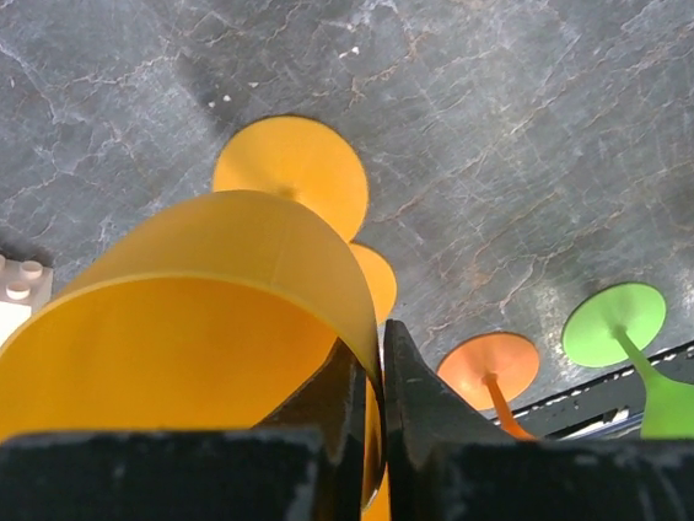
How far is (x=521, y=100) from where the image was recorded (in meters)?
0.255

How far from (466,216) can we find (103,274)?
217 millimetres

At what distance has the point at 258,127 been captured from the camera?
24.9 centimetres

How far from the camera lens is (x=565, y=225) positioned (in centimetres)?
30.0

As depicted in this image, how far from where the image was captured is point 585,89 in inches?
10.02

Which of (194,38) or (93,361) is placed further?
(194,38)

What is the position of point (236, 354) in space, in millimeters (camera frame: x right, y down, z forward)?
(-34, 29, 167)

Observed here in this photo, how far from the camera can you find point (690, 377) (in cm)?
39.4

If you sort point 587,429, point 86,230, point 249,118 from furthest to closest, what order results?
point 587,429, point 86,230, point 249,118

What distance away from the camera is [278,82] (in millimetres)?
240

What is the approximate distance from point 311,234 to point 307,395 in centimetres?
5.3

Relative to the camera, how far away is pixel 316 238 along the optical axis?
0.441 feet

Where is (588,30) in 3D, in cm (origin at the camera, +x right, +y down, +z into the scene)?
(11.3, -10.7, 23.9)

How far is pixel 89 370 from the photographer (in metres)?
0.141

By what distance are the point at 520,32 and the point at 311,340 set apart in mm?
172

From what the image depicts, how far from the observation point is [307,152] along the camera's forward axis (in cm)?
25.7

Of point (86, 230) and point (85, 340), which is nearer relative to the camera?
point (85, 340)

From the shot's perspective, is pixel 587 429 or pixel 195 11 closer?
pixel 195 11

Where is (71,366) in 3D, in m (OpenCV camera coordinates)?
(-0.068, 0.026, 0.137)

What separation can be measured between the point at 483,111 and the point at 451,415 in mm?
207

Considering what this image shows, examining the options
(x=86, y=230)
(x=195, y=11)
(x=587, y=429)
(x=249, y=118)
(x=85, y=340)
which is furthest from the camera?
(x=587, y=429)

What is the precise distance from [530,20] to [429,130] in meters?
0.067

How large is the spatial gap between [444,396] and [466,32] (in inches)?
7.65
